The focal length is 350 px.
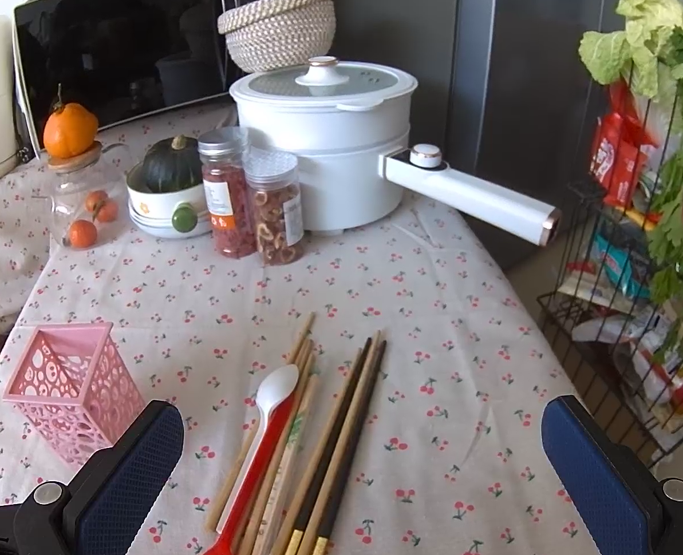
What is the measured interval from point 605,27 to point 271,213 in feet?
2.904

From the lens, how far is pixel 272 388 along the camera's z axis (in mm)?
331

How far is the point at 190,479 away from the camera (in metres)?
0.284

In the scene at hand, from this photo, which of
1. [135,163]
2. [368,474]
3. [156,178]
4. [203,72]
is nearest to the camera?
[368,474]

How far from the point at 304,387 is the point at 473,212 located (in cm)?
24.5

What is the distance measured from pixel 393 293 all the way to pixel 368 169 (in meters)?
0.146

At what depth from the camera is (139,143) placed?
0.654 metres

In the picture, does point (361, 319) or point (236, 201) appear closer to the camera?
point (361, 319)

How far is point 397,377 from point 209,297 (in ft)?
0.721

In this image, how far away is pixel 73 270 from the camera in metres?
0.480

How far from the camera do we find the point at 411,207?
1.922ft

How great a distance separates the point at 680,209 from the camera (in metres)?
0.234

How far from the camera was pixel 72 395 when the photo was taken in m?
0.305

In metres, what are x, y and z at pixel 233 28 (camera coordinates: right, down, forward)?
(-0.151, -0.335, 0.491)

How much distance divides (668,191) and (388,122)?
30.8 centimetres

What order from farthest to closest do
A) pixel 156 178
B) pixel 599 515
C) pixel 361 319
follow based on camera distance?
pixel 156 178
pixel 361 319
pixel 599 515

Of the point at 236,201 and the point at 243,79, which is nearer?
the point at 236,201

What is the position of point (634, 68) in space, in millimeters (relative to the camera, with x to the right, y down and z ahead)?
(271, -197, 292)

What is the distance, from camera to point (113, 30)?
49.7 cm

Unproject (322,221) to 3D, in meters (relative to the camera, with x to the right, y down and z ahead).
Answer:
(-0.023, -0.068, 0.509)

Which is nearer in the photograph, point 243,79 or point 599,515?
point 599,515

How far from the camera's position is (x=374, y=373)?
1.196ft

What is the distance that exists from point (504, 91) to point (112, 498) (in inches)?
28.10
